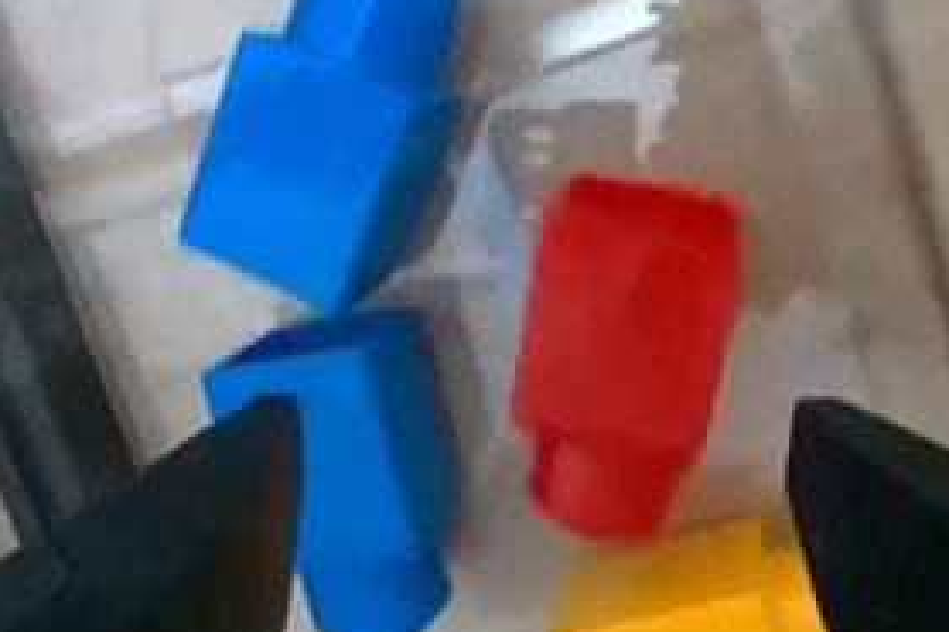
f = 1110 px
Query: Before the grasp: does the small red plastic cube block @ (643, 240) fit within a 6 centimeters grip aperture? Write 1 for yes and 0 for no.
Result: 1
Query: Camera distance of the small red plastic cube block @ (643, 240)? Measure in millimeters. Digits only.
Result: 167
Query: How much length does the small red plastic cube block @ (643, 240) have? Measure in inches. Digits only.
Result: 2.3
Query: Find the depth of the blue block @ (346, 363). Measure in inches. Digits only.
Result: 7.4
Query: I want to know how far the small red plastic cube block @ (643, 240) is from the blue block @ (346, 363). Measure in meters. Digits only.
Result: 0.054
